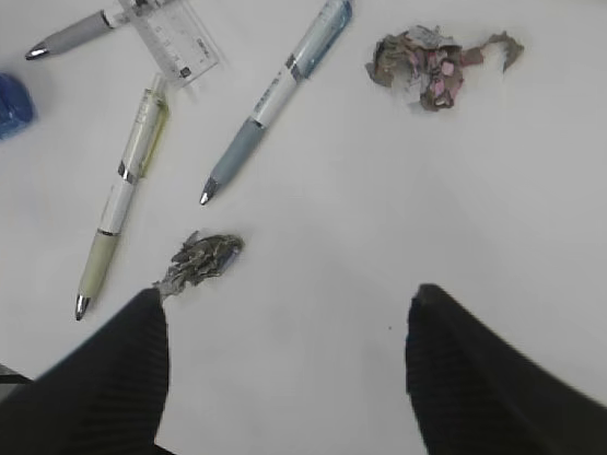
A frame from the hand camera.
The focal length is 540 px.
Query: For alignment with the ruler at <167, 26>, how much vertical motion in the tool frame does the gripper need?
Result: Roughly 3.1 cm up.
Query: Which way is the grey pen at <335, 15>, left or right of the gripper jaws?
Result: The answer is right.
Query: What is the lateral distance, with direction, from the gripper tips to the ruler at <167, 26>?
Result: Roughly 6.2 cm to the left.
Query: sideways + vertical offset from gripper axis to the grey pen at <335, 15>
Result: It's 3.1 cm to the right and 3.9 cm up in the gripper's frame.
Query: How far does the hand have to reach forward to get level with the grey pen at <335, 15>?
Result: 19.7 cm along the approach axis.
